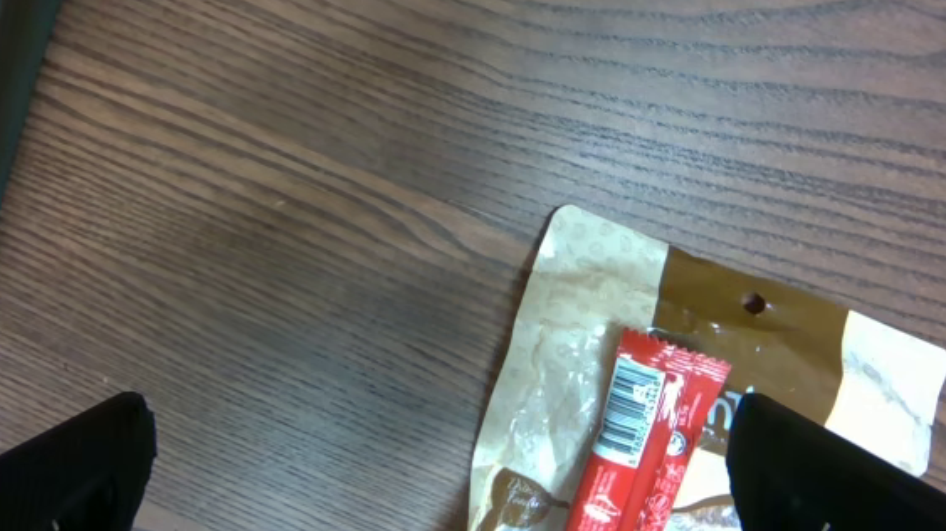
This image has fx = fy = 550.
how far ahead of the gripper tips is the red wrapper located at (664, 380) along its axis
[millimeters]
Something like 62 mm.
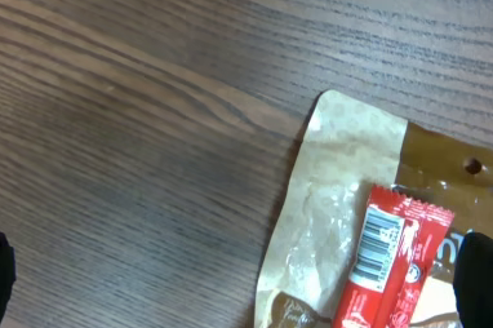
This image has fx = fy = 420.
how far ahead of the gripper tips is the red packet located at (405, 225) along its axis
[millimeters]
Something like 62 mm.
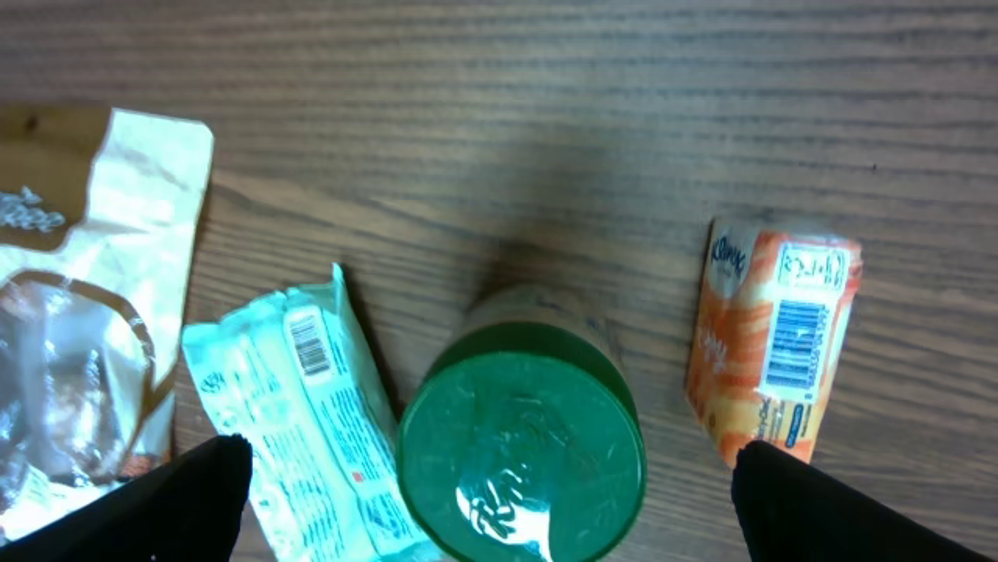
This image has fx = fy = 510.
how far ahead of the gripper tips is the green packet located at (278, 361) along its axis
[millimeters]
Something like 102 mm.
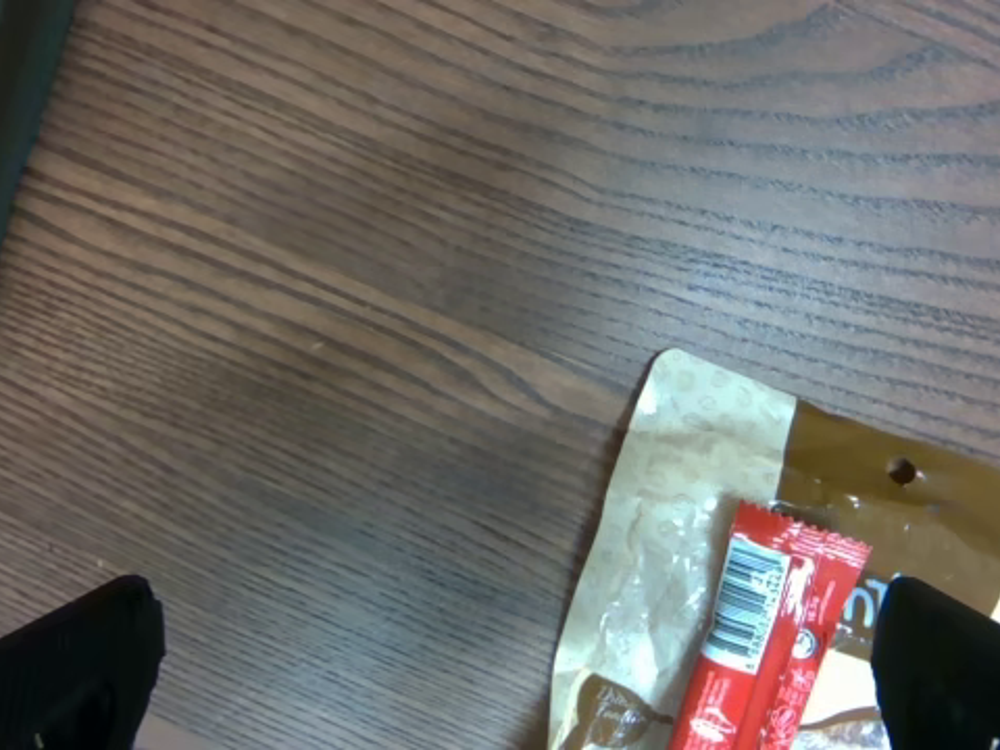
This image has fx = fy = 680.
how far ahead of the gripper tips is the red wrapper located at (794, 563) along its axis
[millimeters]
Something like 63 mm.
